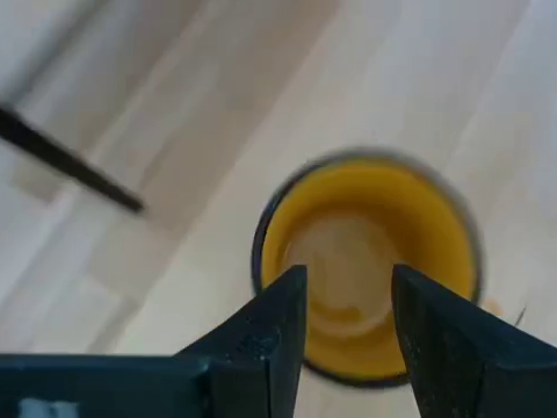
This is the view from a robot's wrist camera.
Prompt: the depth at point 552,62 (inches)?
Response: ~12.4 in

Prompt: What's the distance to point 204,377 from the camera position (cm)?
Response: ~3.6 cm

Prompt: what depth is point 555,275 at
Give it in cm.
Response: ~27.0 cm

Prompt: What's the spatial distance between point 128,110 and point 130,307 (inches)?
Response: ~5.9 in

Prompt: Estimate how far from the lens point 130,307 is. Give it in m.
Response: ~0.267 m

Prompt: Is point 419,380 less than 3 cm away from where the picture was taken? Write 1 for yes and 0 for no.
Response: 0

